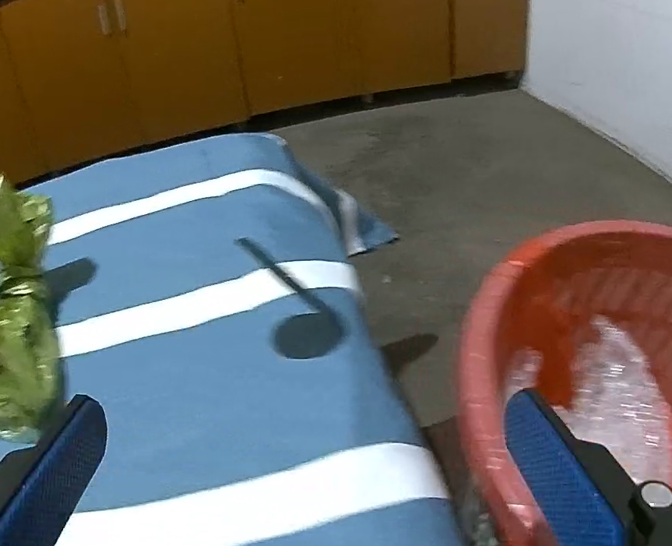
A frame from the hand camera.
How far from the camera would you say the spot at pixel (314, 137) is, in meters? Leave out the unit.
1.585
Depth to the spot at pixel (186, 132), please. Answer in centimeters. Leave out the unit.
155.2
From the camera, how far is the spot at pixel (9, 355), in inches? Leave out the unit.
7.9
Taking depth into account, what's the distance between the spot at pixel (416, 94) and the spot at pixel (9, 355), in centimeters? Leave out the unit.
185.2
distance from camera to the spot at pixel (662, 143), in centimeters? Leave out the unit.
123.3
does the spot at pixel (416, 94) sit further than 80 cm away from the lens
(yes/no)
Yes
